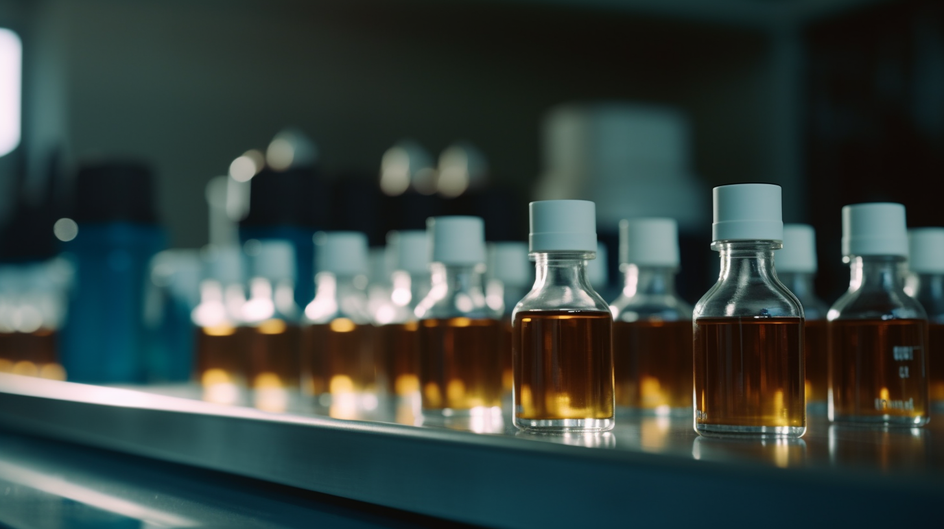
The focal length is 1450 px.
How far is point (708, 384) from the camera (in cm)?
47.9
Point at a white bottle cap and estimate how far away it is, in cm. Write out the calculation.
Location: (747, 212)
Endpoints: (714, 212), (780, 212)
Apparent size = 780 − 714 = 66 px
Real size ≈ 2.2 cm
Depth = focal length × real size / apparent size = 1450 × 2.2 / 66 = 48.3 cm
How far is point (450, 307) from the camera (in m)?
0.568
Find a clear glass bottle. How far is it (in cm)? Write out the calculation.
Location: (747, 325)
Endpoints: (745, 185), (749, 435)
Apparent size = √((749 − 745)² + (435 − 185)²) = 250 px
Real size ≈ 8.2 cm
Depth = focal length × real size / apparent size = 1450 × 8.2 / 250 = 47.6 cm
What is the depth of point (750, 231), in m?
0.478
